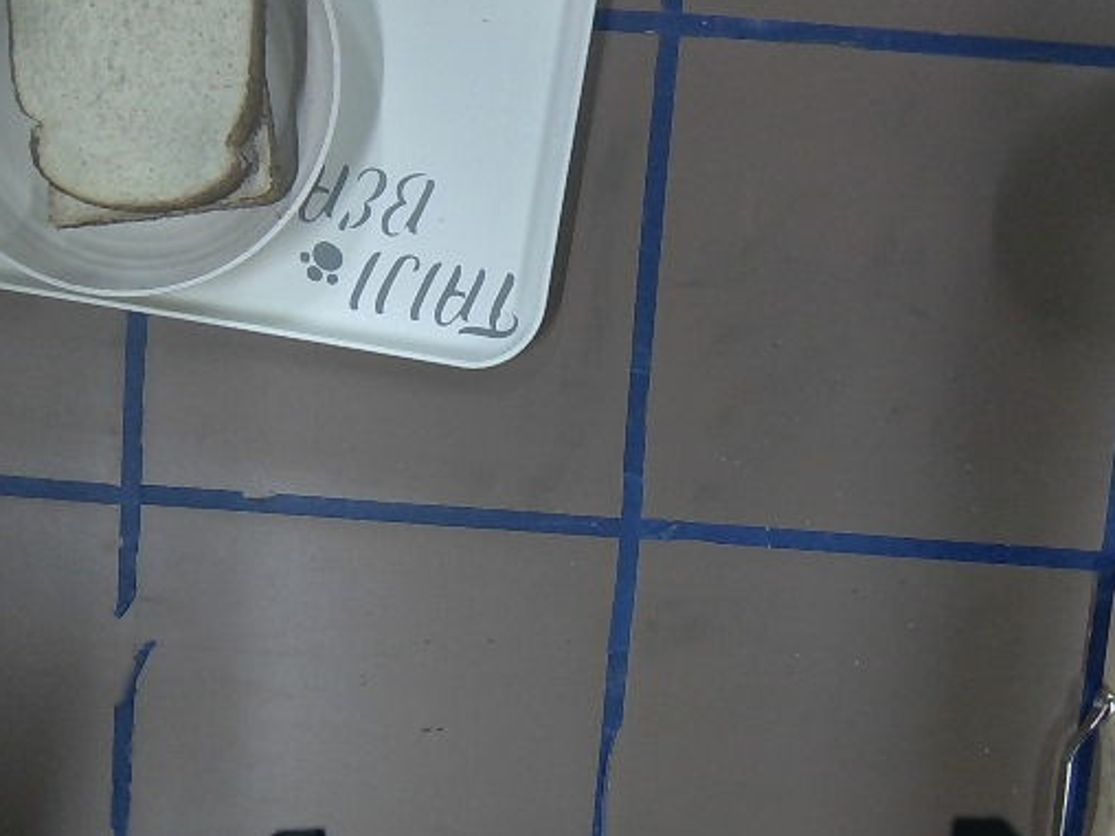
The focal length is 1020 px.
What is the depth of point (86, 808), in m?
0.51
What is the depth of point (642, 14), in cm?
47.5
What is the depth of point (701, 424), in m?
0.49
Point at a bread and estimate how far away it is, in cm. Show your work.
Pixel: (137, 44)
Endpoints: (16, 82), (262, 82)
Size in the image = 262 − 16 = 246 px
Real size ≈ 10.4 cm
Distance from the camera = focal length × real size ÷ size in the image = 1020 × 10.4 ÷ 246 = 43.1 cm
